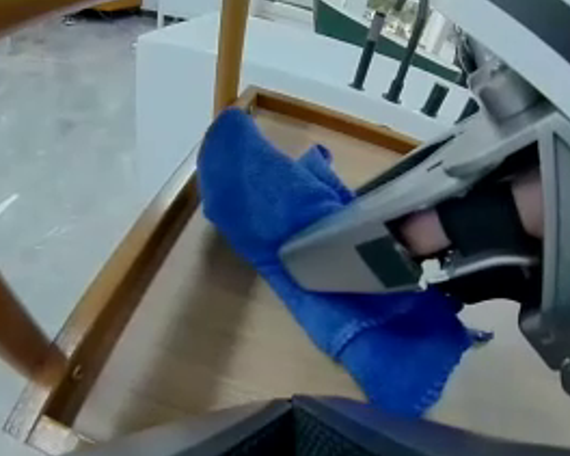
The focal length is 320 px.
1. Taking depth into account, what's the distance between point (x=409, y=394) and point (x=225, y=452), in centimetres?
Estimated: 8.8 centimetres.
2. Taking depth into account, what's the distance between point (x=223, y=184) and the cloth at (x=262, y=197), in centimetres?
Estimated: 2.1 centimetres.
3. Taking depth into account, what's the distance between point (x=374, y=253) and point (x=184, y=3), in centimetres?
Estimated: 365.2 centimetres.
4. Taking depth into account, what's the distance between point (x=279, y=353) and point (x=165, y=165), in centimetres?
Estimated: 96.2 centimetres.
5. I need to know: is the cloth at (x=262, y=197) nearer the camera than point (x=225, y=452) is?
No
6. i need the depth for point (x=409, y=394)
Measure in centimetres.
Somewhere near 12.3 centimetres.
